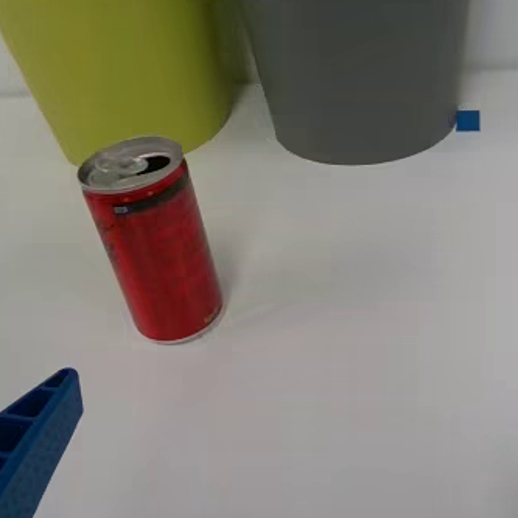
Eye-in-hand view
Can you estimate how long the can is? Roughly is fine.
4 inches

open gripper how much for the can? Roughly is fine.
2 inches

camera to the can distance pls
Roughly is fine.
12 inches

